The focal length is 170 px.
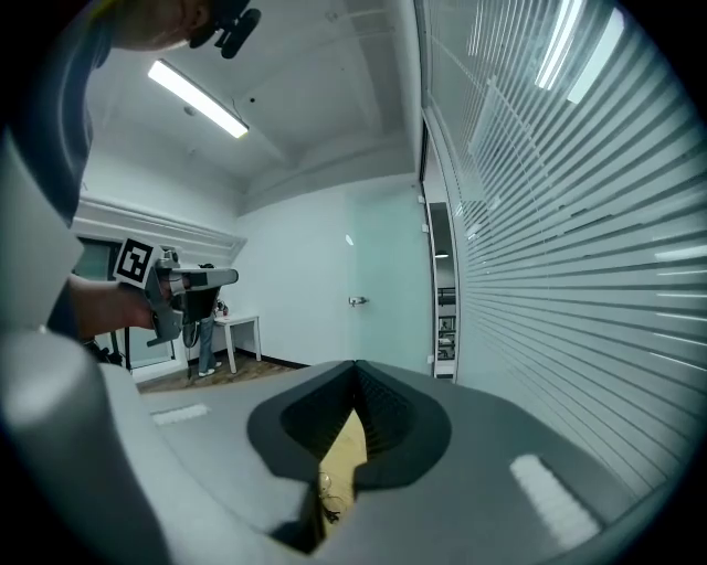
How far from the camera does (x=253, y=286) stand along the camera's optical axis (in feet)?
7.771

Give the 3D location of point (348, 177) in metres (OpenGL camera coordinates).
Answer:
(-0.075, 1.327, -1.965)

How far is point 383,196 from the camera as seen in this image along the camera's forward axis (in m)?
1.747

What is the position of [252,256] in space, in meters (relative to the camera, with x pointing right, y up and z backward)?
(-1.620, 0.365, -2.408)

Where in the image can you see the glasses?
(326, 498)

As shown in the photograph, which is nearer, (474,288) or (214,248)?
(474,288)

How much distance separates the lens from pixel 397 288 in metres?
1.662

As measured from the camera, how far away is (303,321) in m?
2.043

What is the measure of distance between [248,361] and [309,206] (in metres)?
2.501

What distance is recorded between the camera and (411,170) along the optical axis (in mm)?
1701

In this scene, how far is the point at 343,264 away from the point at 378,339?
914mm

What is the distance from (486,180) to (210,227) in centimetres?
288.7

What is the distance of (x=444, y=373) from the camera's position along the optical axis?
5.004 feet

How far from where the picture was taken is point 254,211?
8.101ft

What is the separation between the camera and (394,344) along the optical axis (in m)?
1.640

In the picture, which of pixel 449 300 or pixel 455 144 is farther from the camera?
pixel 449 300

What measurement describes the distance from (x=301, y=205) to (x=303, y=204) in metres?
0.037

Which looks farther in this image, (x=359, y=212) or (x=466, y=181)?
(x=359, y=212)
